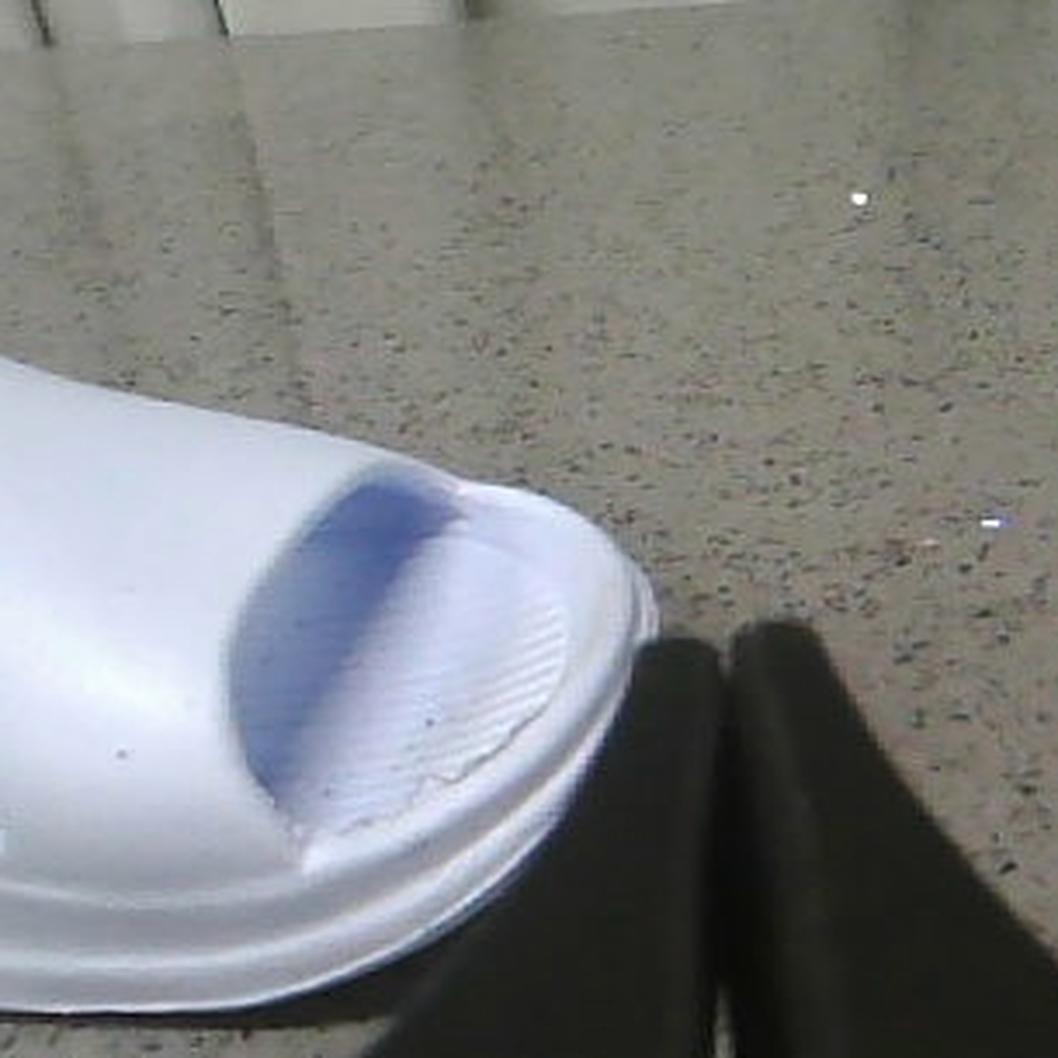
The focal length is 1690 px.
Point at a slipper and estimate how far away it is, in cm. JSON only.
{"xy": [64, 716], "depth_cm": 21.0}
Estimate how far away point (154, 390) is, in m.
0.38
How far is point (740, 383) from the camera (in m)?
0.35
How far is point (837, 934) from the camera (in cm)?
7.7
